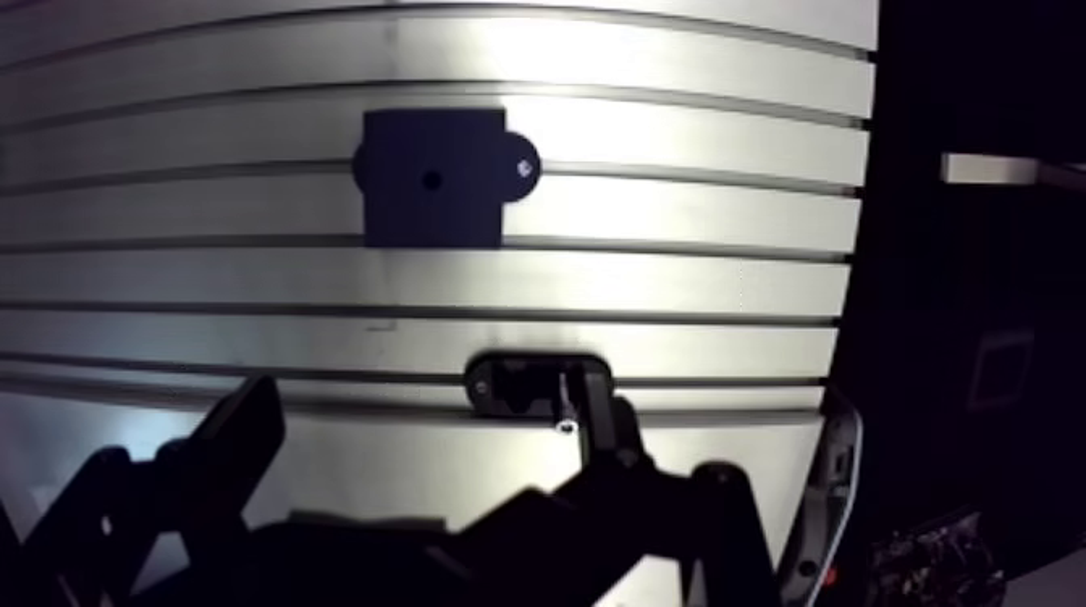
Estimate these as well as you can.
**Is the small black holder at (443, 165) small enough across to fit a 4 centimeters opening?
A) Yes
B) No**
B

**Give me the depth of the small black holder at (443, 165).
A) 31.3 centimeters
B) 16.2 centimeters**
A

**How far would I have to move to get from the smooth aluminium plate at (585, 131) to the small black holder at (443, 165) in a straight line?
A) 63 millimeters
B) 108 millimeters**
B

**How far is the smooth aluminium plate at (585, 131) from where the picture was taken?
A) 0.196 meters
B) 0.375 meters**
B

